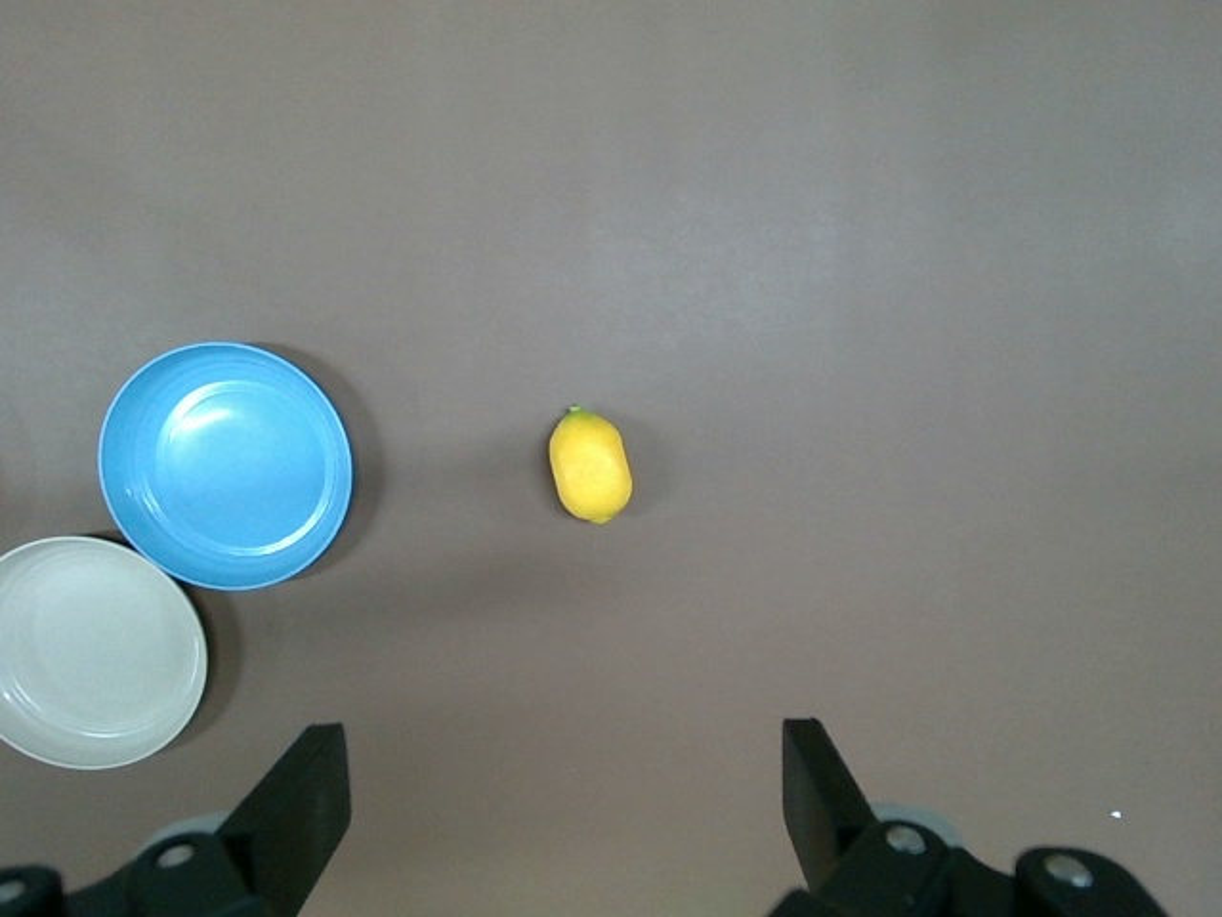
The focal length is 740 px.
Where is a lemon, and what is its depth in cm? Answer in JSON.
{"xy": [590, 467], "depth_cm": 55.3}
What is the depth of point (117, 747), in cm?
61.7
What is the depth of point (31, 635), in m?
0.607
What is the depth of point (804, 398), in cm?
61.0
